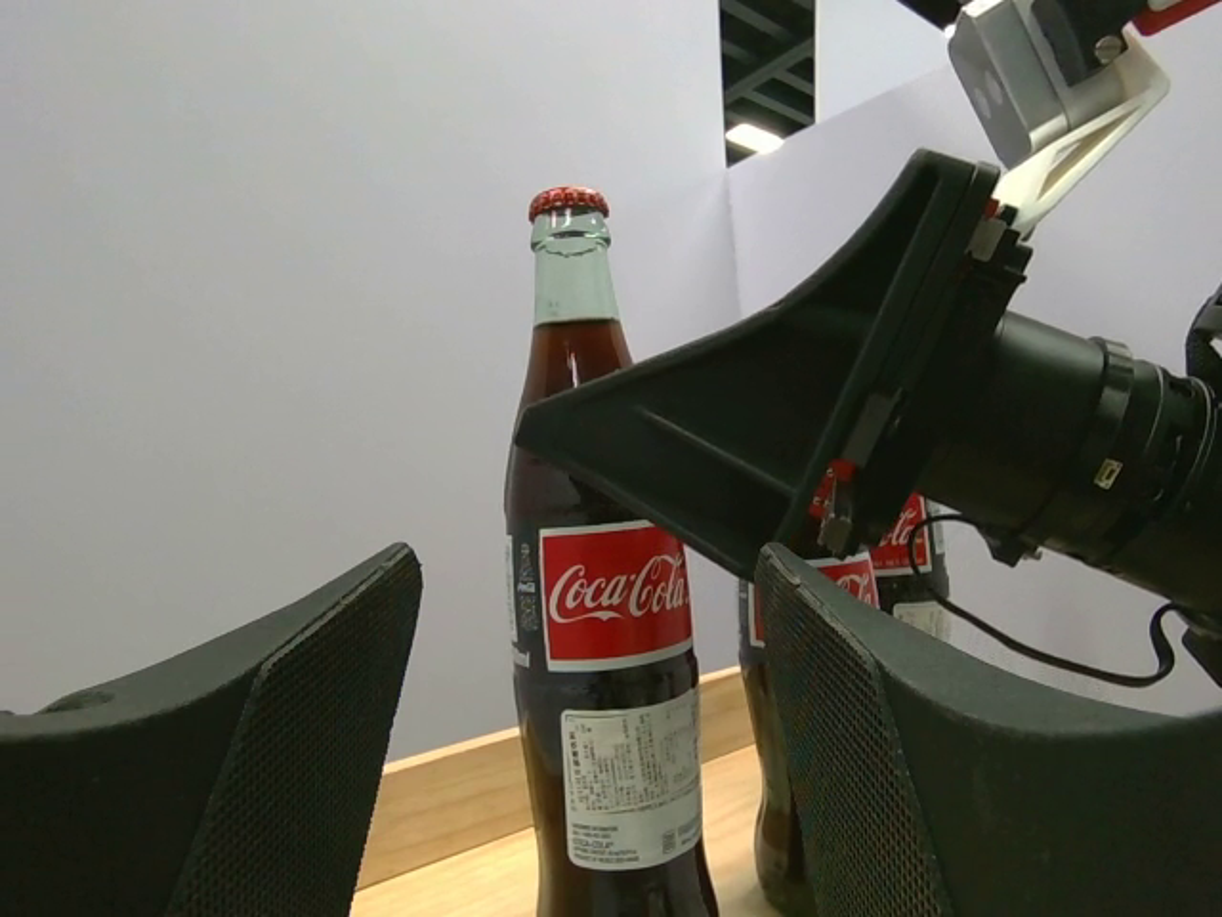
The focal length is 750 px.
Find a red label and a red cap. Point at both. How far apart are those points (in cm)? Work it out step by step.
Red label: pixel (617, 606), depth ≈ 23.2 cm
Red cap: pixel (558, 199), depth ≈ 25.4 cm
Offset in the image plane ≈ 13.5 cm
Depth offset = 25.4 − 23.2 = 2.2 cm
Total distance = √(offset in the image plane² + depth offset²) = √(13.5² + 2.2²) = 13.7 cm
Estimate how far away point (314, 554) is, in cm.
50.0
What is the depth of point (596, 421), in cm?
19.5
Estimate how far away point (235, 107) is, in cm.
48.7
